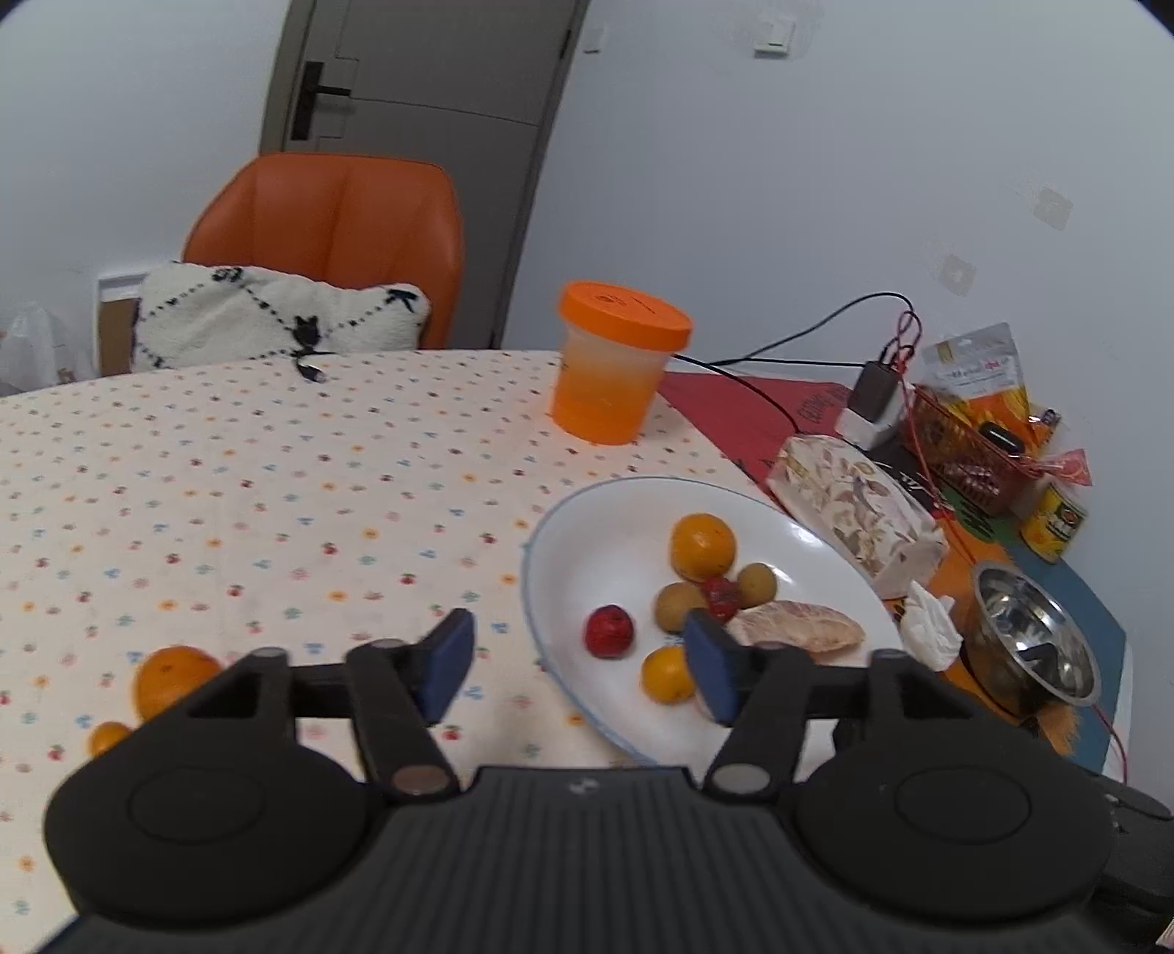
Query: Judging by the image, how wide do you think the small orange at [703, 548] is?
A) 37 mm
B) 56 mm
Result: A) 37 mm
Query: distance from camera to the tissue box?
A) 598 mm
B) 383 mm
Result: B) 383 mm
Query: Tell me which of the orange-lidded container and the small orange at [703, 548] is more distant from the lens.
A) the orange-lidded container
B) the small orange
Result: A) the orange-lidded container
